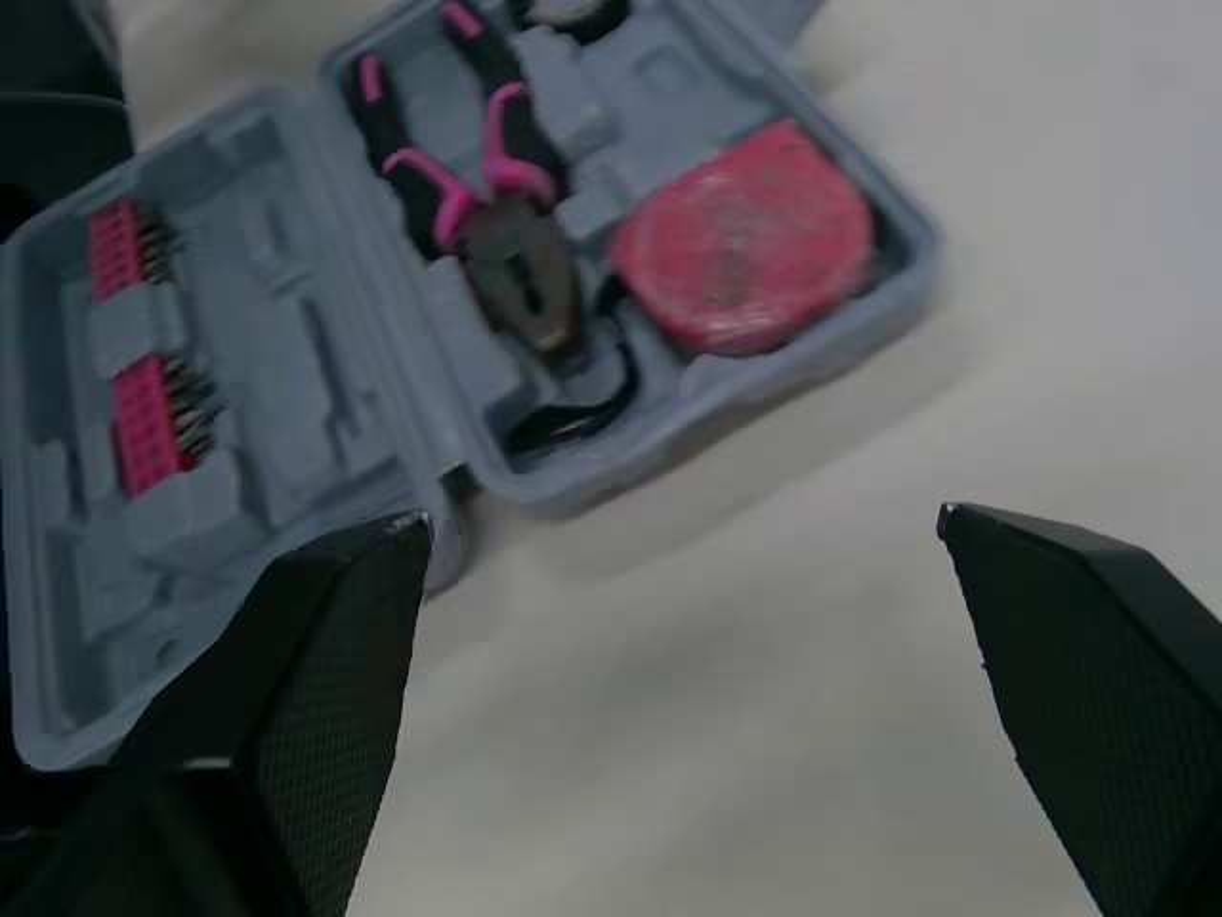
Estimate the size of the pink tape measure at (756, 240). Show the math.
Real span ≈ 5.8 cm
Opposite edges: (651, 317), (846, 177)
Span in the image = √((846 − 651)² + (317 − 177)²) = 240 px
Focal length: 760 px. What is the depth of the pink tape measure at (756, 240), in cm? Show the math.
Depth = focal length × real span ÷ span in the image = 760 × 5.8 ÷ 240 = 18.4 cm
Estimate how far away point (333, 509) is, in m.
0.20
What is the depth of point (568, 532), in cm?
19.3
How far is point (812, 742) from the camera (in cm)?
15.8
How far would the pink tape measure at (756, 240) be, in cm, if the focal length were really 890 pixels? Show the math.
Depth = focal length × real span ÷ span in the image = 890 × 5.8 ÷ 240 = 21.5 cm
